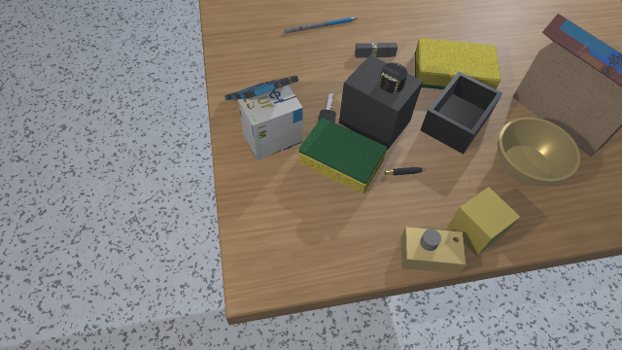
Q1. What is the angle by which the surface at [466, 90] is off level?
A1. About 90 deg

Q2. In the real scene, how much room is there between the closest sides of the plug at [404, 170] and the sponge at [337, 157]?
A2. About 0.8 cm

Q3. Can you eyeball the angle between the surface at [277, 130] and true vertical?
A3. About 0 deg

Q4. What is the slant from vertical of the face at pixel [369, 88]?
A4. About 89 deg

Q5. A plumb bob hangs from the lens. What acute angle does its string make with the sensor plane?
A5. About 57 deg

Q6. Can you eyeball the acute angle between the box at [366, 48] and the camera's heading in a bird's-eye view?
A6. About 84 deg

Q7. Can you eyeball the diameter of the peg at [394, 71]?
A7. About 3.1 cm

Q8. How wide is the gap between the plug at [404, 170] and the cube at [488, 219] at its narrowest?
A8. About 7.4 cm

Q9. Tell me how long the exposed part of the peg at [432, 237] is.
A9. About 1.4 cm

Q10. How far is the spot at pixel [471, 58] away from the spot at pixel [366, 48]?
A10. About 15.3 cm

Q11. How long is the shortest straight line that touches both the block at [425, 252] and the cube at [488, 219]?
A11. About 0.7 cm

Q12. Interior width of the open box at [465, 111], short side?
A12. About 5.5 cm

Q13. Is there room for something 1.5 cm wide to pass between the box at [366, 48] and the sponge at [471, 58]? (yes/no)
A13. Yes

